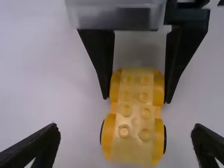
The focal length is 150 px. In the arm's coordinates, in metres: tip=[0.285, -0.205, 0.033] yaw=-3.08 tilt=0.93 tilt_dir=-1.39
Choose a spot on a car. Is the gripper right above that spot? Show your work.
Car: at (135, 111)
Going straight down, the gripper lands at: (129, 136)
Offset right in the picture ≈ 0.005 m
Offset up in the picture ≈ 0.021 m
Picture right, in the arm's axes = (cos(yaw), sin(yaw)) = (cos(-3.08), sin(-3.08)) = (-0.998, -0.062)
Picture up, in the arm's axes = (-sin(yaw), cos(yaw)) = (0.062, -0.998)
Move = offset right × picture right + offset up × picture up = 0.005 × (-0.998, -0.062) + 0.021 × (0.062, -0.998) = (-0.004, -0.021) m
Target = tip + move = (0.285, -0.205) + (-0.004, -0.021) = (0.281, -0.226) m
Distance to move = √((-0.004)² + (-0.021)²) = 0.021 m
Lined up (within 0.02 m)? 0.021 ≥ 0.02, so no
